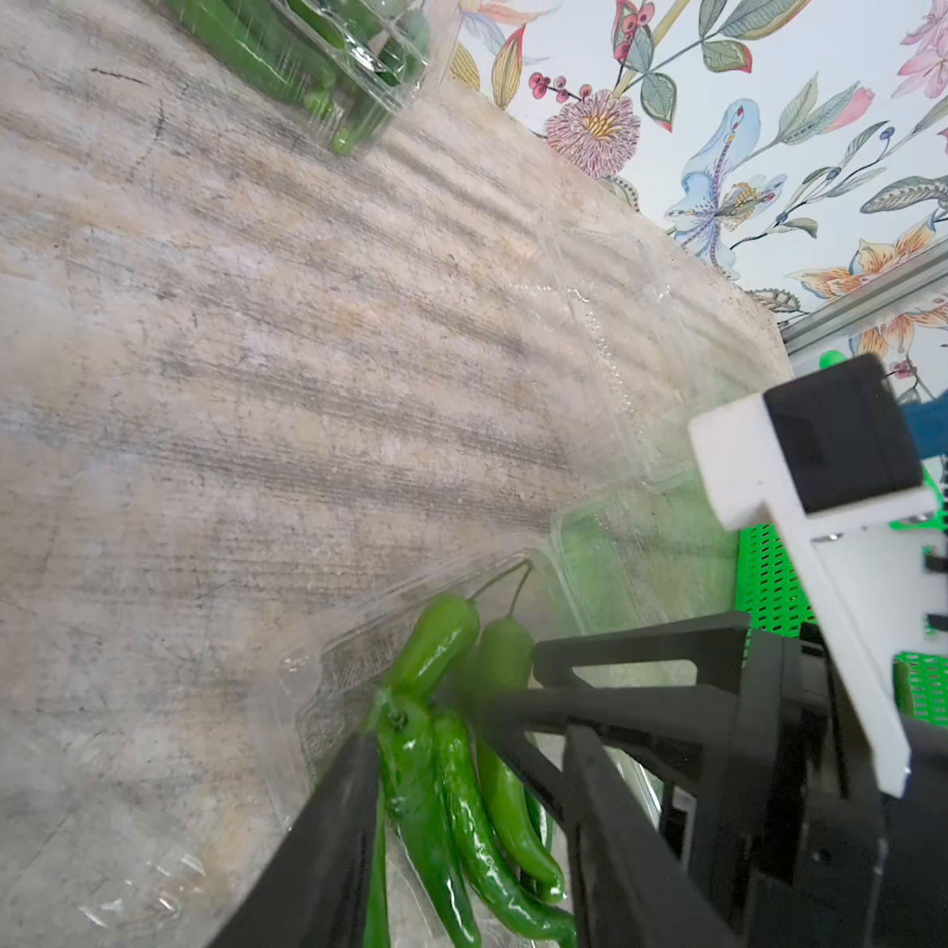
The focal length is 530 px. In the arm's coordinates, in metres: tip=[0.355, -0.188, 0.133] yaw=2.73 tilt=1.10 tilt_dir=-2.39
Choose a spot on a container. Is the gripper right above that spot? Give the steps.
Container: pixel (342, 61)
Spot straight below the gripper: (254, 764)
Offset right in the picture ≈ -0.027 m, ignoring height (the point only appears right of the landing spot because of the viewpoint)
Offset up in the picture ≈ 0.294 m
Picture right, in the arm's axes = (cos(yaw), sin(yaw)) = (cos(2.73), sin(2.73)) = (-0.916, 0.400)
Picture up, in the arm's axes = (-sin(yaw), cos(yaw)) = (-0.400, -0.916)
Move = offset right × picture right + offset up × picture up = -0.027 × (-0.916, 0.400) + 0.294 × (-0.400, -0.916) = (-0.093, -0.280) m
Target = tip + move = (0.355, -0.188) + (-0.093, -0.280) = (0.262, -0.468) m
Distance to move = √((-0.093)² + (-0.280)²) = 0.295 m
Lined up (within 0.02 m)? 0.295 ≥ 0.02, so no
